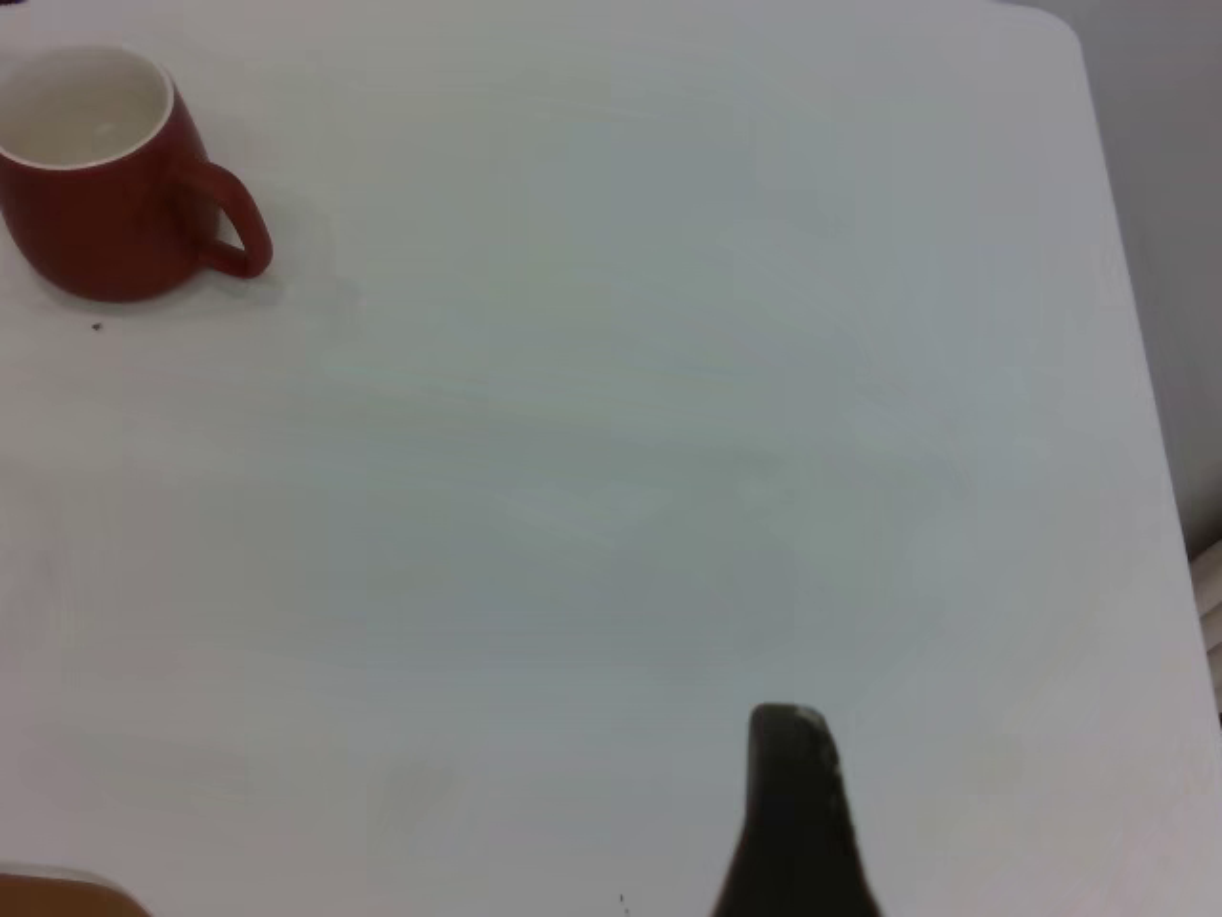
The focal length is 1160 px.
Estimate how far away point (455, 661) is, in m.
0.469
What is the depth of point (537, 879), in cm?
43.0
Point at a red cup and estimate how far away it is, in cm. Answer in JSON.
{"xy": [117, 180], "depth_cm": 47.7}
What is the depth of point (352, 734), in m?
0.452
